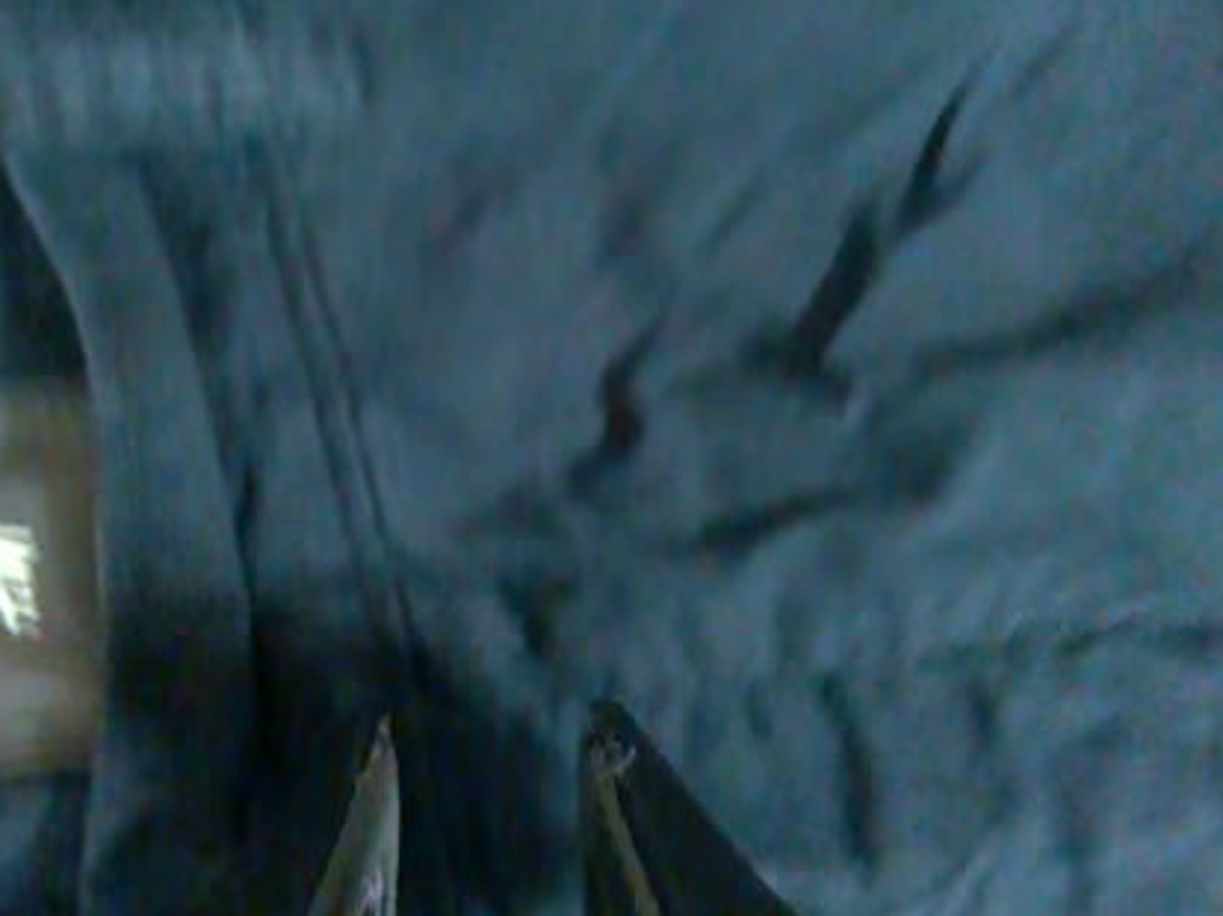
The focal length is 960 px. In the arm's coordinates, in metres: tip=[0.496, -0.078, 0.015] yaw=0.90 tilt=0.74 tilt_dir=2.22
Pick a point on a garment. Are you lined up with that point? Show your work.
Garment: pixel (713, 288)
Spot straight below the gripper: (449, 735)
Gap right in the image ~ 0.037 m
Gap up in the image ~ 0.061 m
Image right, in the arm's axes = (cos(yaw), sin(yaw)) = (cos(0.90), sin(0.90)) = (0.622, 0.783)
Image up, in the arm's axes = (-sin(yaw), cos(yaw)) = (-0.783, 0.622)
Move = gap right * image right + gap up * image up = 0.037 * (0.622, 0.783) + 0.061 * (-0.783, 0.622) = (-0.025, 0.067) m
Target = tip + move = (0.496, -0.078) + (-0.025, 0.067) = (0.471, -0.011) m
Length of the move = sqrt((-0.025)**2 + 0.067**2) = 0.072 m
Lined up (within 0.02 m)? 0.072 >= 0.02, so no
